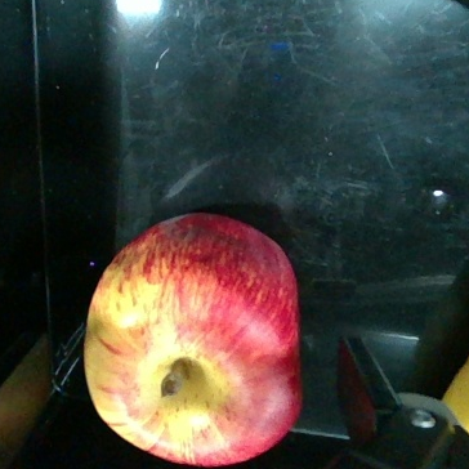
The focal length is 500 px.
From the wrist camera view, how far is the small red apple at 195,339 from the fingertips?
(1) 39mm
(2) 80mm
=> 1
